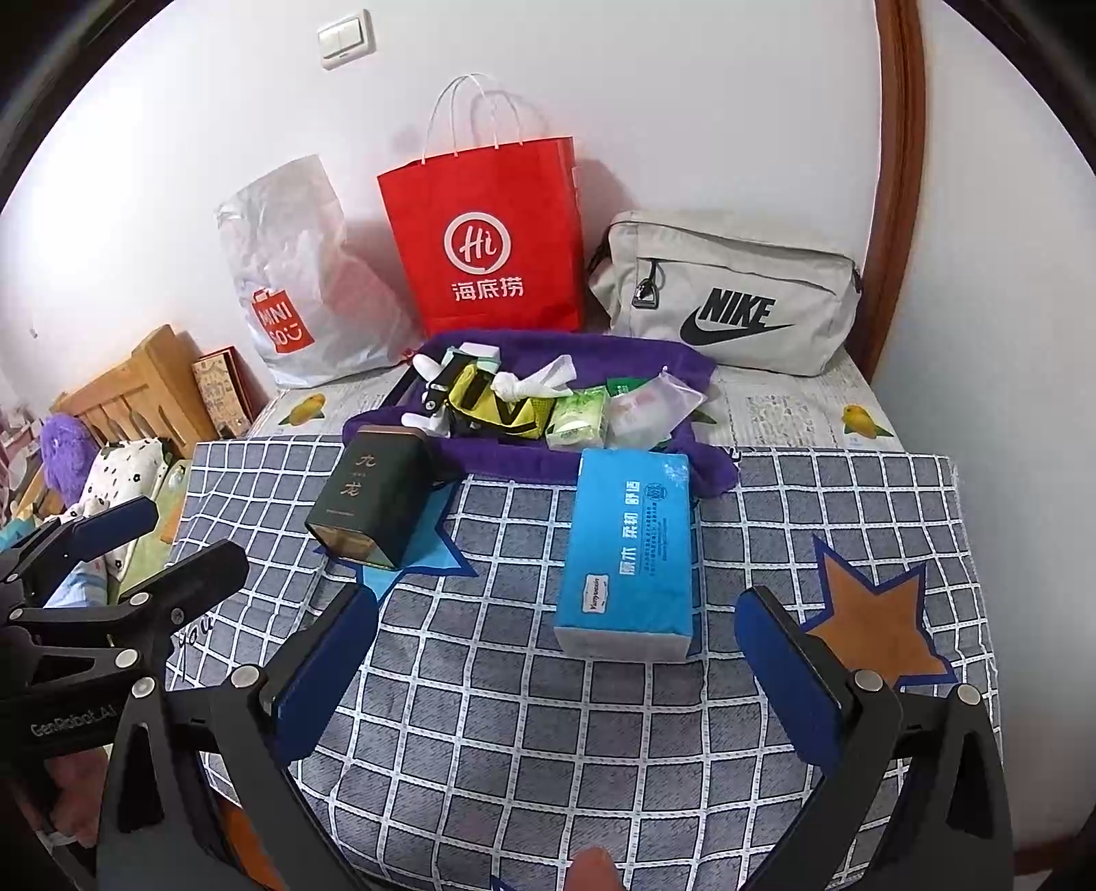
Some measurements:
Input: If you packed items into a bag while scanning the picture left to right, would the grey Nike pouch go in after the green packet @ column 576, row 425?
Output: yes
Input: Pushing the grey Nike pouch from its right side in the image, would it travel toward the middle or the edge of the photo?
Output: the middle
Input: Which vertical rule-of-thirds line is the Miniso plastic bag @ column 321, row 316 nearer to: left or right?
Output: left
